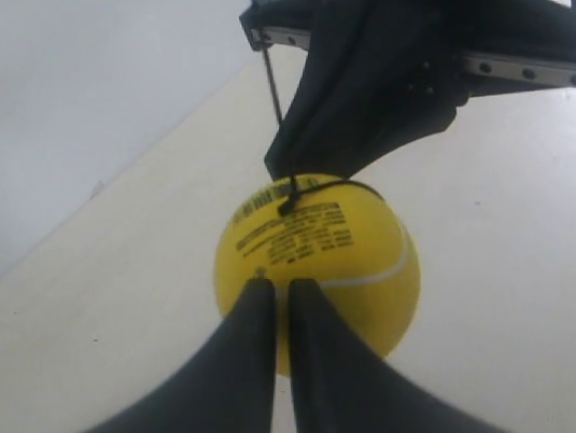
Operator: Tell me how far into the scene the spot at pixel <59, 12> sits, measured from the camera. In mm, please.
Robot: 426
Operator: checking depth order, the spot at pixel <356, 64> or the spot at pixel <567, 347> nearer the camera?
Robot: spot at pixel <356, 64>
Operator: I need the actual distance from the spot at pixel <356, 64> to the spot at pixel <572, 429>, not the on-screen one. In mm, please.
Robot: 215
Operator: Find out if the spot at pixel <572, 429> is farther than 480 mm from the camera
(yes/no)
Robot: No
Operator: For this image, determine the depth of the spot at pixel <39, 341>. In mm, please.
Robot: 385
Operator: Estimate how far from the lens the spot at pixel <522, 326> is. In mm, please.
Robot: 313
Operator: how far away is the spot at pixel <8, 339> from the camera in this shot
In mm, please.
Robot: 393
